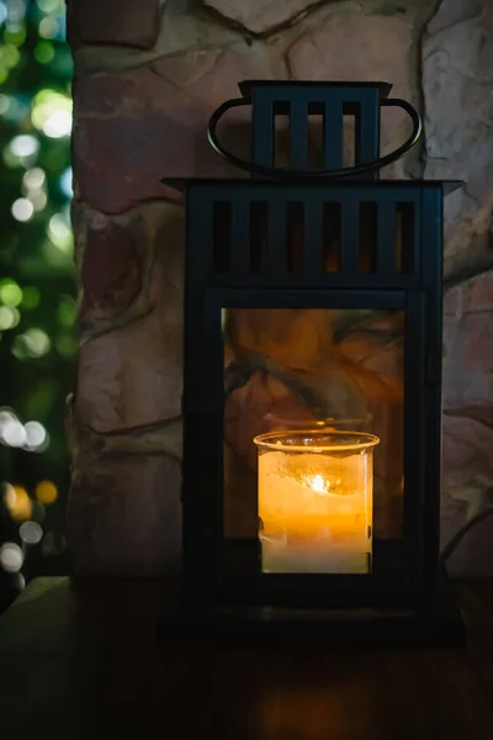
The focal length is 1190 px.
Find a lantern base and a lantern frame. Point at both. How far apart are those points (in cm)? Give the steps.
Lantern base: at (323, 624), depth ~ 59.0 cm
Lantern frame: at (276, 284), depth ~ 58.4 cm
Offset across the image ~ 17.1 cm
Depth offset = 59.0 - 58.4 = 0.6 cm
Straight-line distance = sqrt(offset across the image**2 + depth offset**2) = sqrt(17.1**2 + 0.6**2) = 17.1 cm
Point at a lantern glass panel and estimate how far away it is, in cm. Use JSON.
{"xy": [313, 435], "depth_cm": 67.0}
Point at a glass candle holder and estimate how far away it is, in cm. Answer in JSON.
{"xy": [316, 501], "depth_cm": 60.6}
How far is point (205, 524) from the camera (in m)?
0.592
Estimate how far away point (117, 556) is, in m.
0.714
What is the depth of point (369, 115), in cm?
62.8
